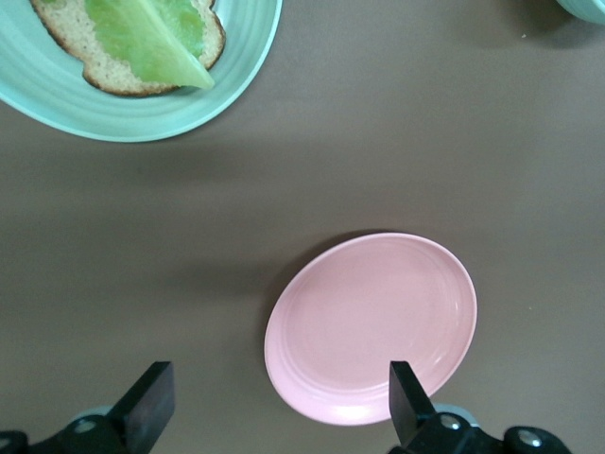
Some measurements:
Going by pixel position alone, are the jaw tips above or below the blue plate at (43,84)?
below

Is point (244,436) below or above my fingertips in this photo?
below

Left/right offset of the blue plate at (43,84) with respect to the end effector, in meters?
left 0.151 meters

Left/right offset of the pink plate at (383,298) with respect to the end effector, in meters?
right 0.082 meters

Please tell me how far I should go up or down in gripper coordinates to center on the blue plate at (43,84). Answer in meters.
up 0.147 meters

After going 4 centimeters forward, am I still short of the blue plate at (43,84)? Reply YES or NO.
YES

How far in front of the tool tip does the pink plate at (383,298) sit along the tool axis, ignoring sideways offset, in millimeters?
approximately 174 millimeters

